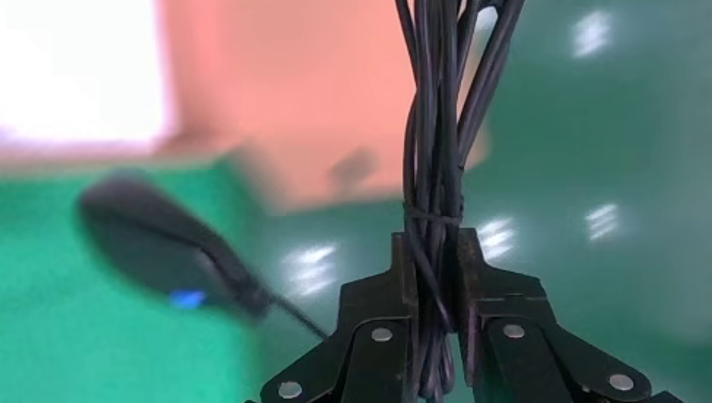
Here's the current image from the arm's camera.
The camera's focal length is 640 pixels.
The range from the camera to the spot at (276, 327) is 0.507 m.
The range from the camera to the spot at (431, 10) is 0.142 m.
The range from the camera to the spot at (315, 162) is 0.467 m.
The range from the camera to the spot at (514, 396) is 0.093 m.
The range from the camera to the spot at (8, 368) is 0.376 m.
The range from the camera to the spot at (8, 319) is 0.379 m.
